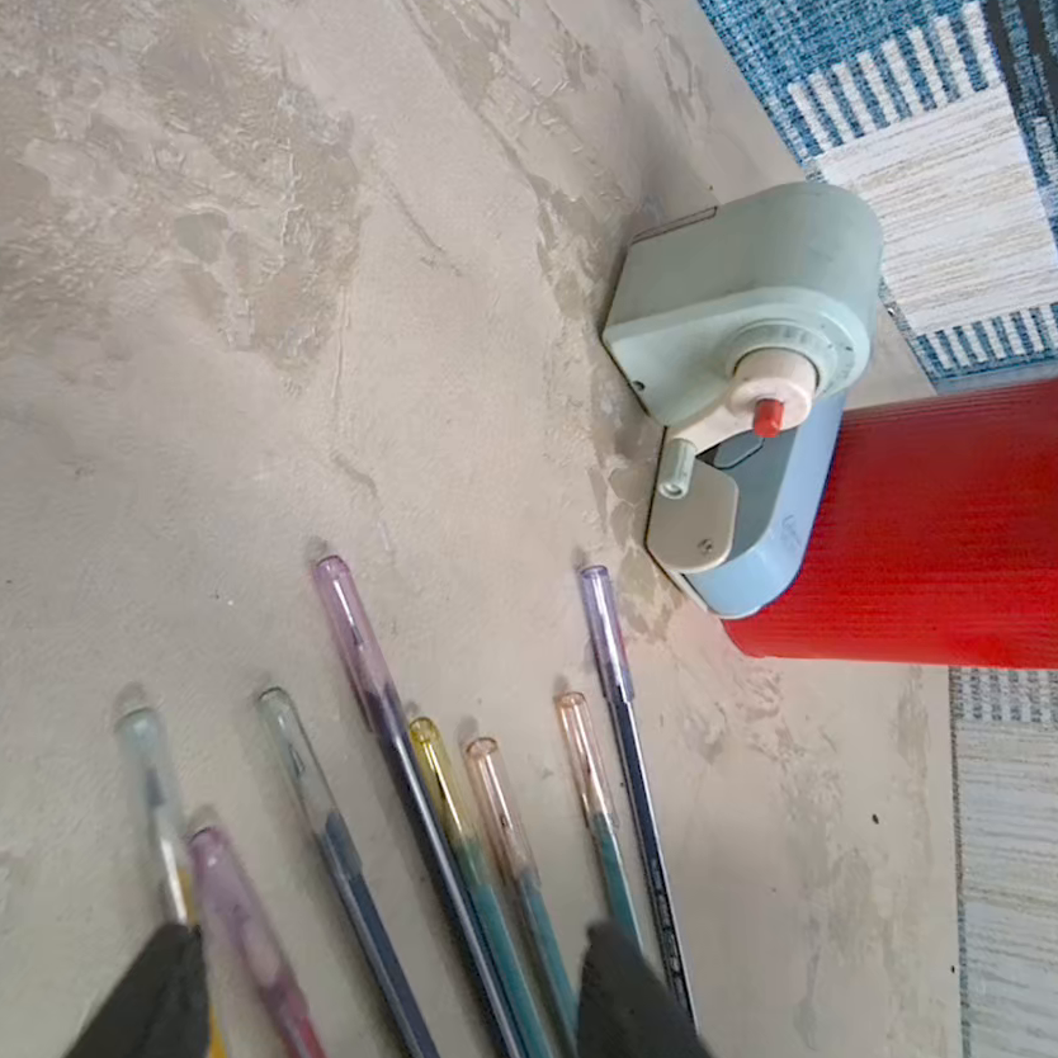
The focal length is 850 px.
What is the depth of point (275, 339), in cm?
21.5
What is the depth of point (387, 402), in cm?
24.0
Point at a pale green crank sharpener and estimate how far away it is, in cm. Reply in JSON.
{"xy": [749, 289], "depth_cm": 28.7}
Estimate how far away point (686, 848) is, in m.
0.33
